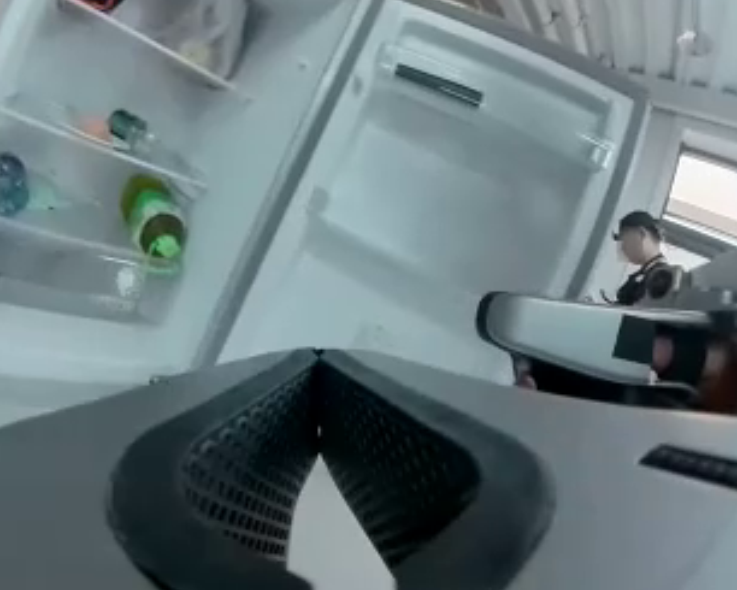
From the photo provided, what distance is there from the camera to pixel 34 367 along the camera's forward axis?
45.7 cm

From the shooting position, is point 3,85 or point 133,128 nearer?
point 3,85

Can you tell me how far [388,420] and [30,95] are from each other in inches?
35.92

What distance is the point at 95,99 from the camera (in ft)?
1.951

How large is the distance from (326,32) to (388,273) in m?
0.431

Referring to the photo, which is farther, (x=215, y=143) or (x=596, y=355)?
(x=215, y=143)

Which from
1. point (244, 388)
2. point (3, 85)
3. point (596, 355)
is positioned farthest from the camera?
point (3, 85)

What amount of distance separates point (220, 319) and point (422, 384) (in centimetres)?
55.8

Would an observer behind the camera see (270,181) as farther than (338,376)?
Yes

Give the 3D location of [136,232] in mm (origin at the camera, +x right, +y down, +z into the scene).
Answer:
(-436, -96, 602)

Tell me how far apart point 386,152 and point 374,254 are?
0.153 metres

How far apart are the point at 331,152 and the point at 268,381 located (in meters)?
0.471

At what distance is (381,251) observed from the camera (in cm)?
54.5

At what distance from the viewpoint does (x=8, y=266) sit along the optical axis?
45.1cm

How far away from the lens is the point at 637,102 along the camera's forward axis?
45.4cm

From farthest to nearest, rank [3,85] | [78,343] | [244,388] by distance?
[78,343] → [3,85] → [244,388]

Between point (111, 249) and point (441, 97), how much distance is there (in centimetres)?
62.3

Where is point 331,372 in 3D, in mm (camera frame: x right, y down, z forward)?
(-11, 23, 110)

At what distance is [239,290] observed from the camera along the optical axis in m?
0.577

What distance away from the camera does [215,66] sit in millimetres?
609

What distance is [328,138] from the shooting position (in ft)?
1.655

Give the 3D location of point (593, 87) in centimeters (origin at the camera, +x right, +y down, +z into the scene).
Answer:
(34.8, -27.9, 44.3)

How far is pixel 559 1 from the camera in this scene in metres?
1.469
